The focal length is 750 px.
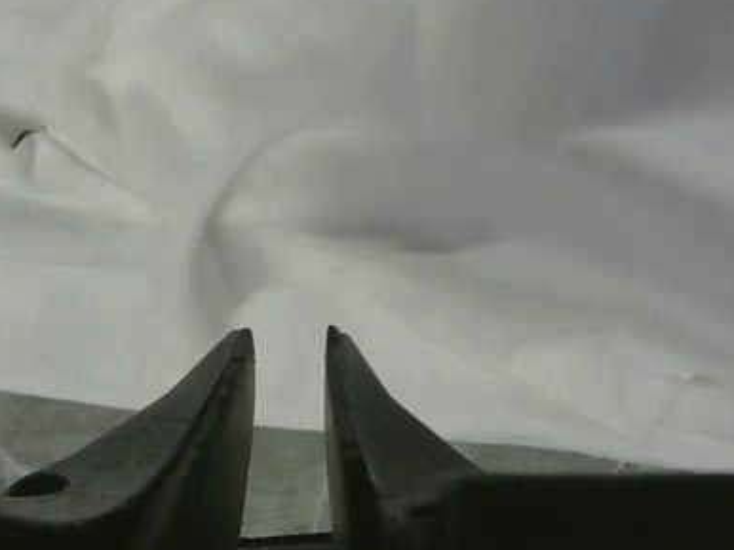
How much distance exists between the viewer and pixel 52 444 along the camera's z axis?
0.28m

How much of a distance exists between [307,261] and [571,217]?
0.07m

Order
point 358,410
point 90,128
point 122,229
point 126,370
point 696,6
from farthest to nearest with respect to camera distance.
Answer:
point 126,370 > point 122,229 > point 90,128 > point 696,6 > point 358,410

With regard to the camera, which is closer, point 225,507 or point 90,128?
point 225,507

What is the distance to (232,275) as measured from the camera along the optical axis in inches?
8.49

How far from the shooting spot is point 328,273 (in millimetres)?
215

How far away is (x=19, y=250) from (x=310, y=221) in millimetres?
88

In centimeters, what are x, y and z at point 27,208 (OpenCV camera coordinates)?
(-9.6, -1.9, 20.3)

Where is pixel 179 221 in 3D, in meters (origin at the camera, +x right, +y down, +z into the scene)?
(-0.052, -0.015, 0.203)

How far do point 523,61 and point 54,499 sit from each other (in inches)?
5.57

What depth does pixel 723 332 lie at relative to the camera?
8.68 inches

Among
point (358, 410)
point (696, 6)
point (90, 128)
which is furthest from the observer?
point (90, 128)

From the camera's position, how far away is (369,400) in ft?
0.35

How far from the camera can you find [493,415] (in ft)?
0.83

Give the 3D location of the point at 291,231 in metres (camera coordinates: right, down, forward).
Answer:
(-0.021, -0.012, 0.205)

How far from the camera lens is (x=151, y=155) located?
19.0 centimetres

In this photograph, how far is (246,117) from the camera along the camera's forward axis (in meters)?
0.18

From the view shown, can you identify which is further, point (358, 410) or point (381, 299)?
point (381, 299)

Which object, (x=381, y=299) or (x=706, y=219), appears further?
(x=381, y=299)

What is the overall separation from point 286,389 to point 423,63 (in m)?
0.12

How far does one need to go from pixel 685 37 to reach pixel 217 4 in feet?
0.34

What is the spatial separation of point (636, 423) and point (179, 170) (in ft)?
0.55

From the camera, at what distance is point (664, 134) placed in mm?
184
